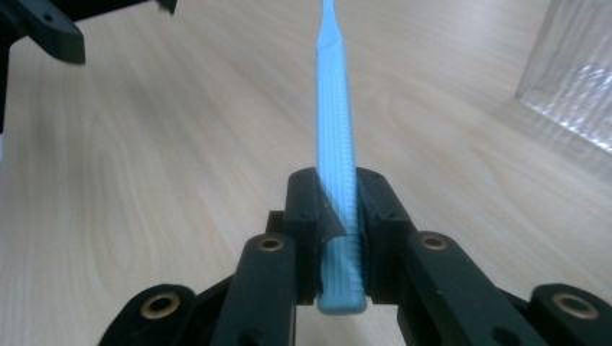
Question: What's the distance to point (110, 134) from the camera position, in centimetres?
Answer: 22.4

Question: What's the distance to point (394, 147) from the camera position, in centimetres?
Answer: 19.3

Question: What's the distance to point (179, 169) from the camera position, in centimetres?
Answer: 19.6

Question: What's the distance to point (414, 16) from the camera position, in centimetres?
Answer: 30.8

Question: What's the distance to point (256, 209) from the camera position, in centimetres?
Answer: 17.1

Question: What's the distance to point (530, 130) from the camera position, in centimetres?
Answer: 19.4

